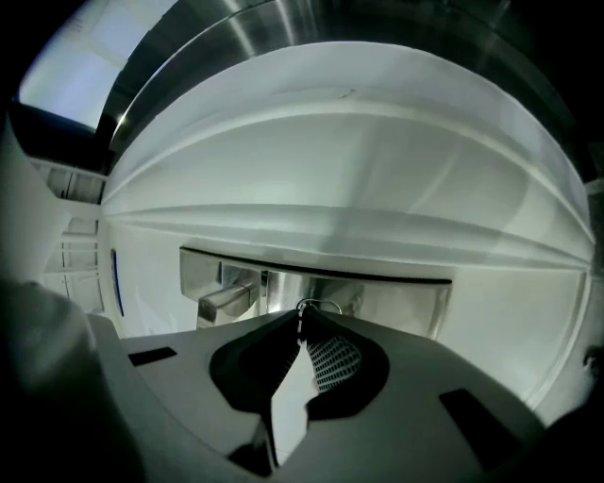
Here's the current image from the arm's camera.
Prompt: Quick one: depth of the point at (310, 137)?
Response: Approx. 8.1 centimeters.

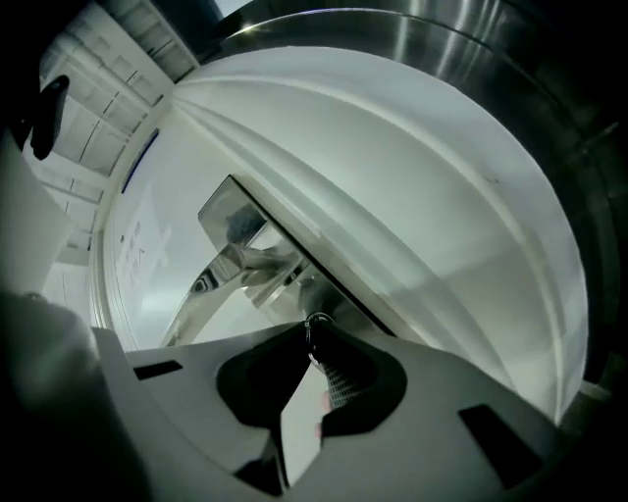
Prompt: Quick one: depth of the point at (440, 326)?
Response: Approx. 8.0 centimeters.

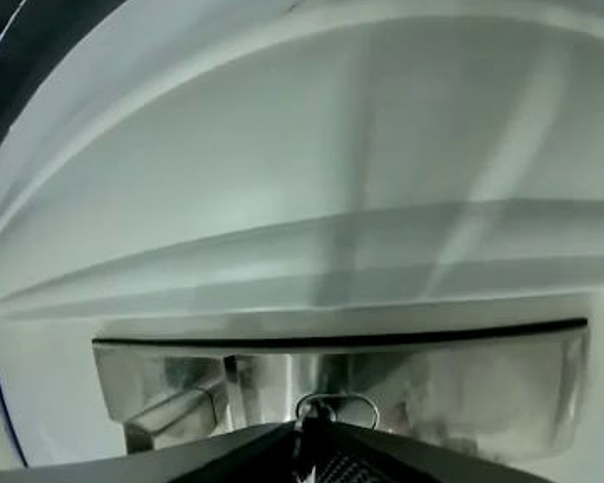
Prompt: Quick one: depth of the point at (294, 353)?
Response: Approx. 11.0 centimeters.

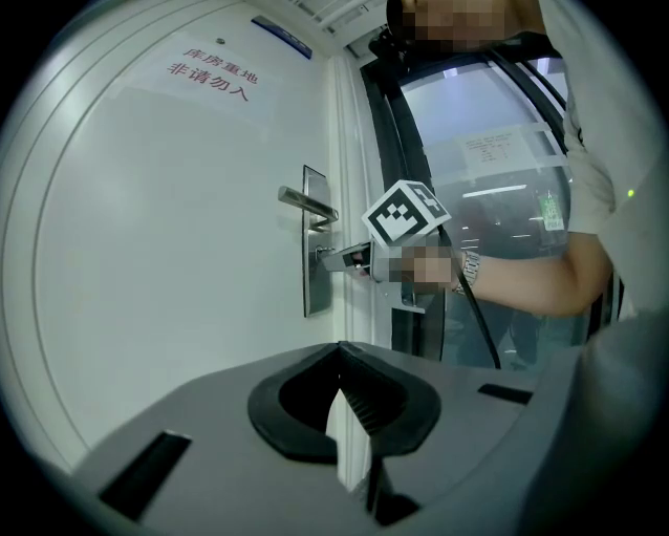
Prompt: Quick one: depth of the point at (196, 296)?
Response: Approx. 16.9 centimeters.

